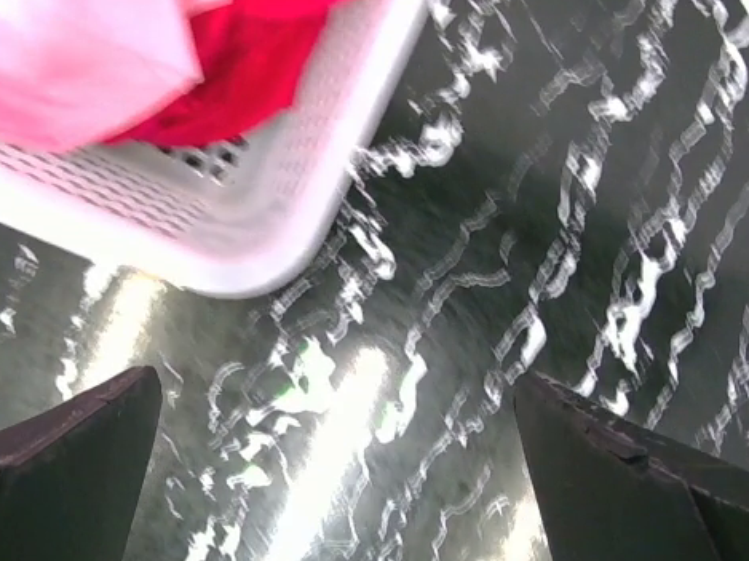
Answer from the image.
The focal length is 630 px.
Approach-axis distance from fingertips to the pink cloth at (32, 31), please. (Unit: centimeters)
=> approximately 15.5 centimeters
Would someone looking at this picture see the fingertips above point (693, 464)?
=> yes
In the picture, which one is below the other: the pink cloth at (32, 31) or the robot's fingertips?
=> the robot's fingertips
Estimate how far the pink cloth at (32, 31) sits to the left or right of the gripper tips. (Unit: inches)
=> left by 4.8 inches
